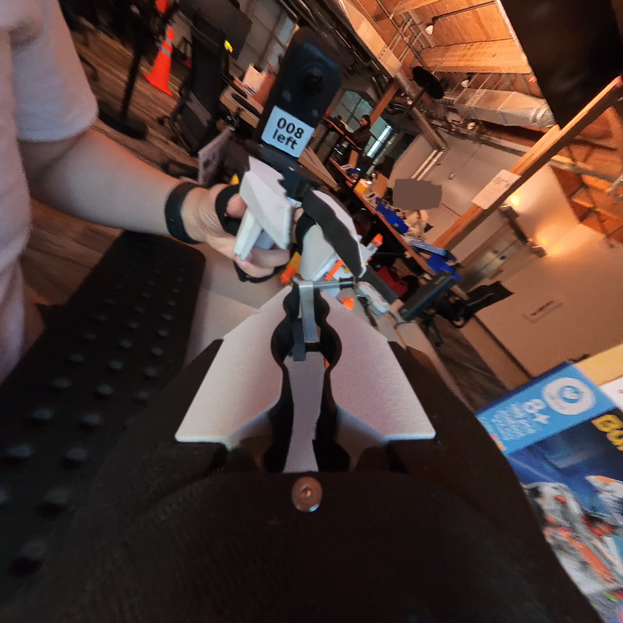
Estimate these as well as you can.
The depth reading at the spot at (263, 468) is 9.0 inches.
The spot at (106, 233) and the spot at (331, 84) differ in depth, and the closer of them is the spot at (331, 84).
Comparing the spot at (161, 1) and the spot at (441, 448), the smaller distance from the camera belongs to the spot at (441, 448).
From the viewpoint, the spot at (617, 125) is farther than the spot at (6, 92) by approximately 107.2 inches.
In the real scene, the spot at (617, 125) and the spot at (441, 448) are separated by 190.5 inches, point to point.
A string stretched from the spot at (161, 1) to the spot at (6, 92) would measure 275.6 inches.
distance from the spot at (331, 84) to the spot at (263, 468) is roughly 12.5 inches
